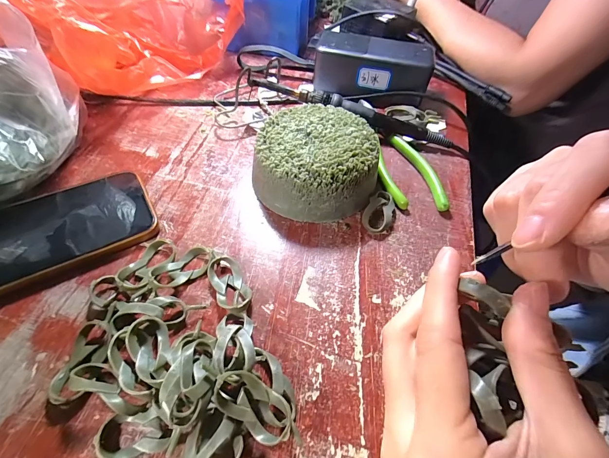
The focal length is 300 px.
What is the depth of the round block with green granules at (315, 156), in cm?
26.0
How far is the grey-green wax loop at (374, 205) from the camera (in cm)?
25.4
